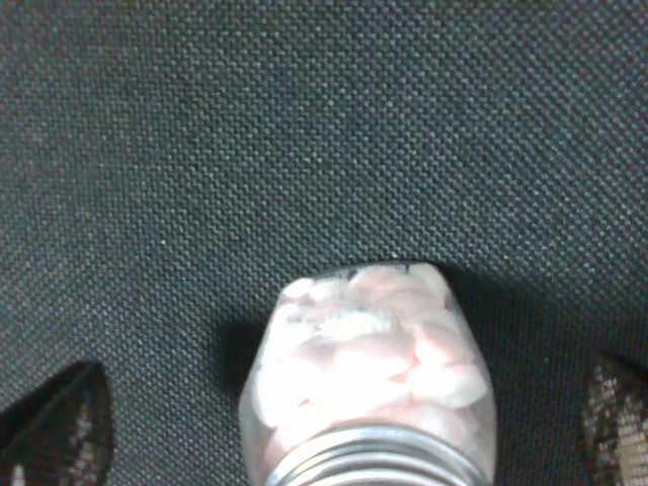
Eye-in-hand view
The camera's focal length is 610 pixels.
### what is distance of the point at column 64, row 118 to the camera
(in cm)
14.3 centimeters.

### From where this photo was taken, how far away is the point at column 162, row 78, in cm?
14.0 centimeters.

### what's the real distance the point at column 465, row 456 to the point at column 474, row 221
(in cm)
7.4 centimeters.

